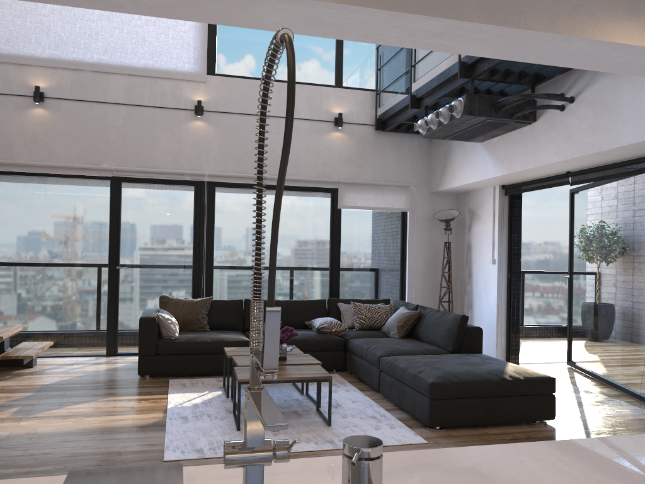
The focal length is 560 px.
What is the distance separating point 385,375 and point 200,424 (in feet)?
5.18

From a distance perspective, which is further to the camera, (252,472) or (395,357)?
(395,357)

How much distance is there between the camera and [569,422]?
162 inches

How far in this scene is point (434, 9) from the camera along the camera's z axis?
2394mm

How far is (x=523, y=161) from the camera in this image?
5.32 m

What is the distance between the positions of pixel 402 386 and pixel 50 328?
4.14m

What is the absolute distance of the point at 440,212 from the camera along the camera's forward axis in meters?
7.16

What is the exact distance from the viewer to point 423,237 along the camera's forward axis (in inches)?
287

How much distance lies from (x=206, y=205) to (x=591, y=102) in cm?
417

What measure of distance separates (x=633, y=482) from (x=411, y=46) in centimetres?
215

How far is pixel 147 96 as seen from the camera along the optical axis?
6429 millimetres

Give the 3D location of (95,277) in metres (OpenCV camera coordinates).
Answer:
(-2.58, 0.31, 6.34)

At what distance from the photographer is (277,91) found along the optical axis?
6.81m

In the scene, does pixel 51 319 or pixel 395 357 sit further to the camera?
pixel 51 319

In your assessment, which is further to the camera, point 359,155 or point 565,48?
point 359,155

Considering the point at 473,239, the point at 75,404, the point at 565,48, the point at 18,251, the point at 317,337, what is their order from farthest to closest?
the point at 473,239 → the point at 18,251 → the point at 317,337 → the point at 75,404 → the point at 565,48

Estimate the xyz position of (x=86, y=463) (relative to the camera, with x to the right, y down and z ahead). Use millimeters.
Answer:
(-1319, 1190, 3124)

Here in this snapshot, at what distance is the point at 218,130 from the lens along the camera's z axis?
6.63m

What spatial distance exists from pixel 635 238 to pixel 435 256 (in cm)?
263

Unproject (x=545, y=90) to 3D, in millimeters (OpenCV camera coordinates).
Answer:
(2006, -1442, 5031)

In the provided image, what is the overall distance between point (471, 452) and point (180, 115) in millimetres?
5899

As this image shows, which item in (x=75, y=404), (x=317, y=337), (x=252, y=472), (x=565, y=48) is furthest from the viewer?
(x=317, y=337)

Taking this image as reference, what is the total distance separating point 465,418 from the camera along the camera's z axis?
3.87m
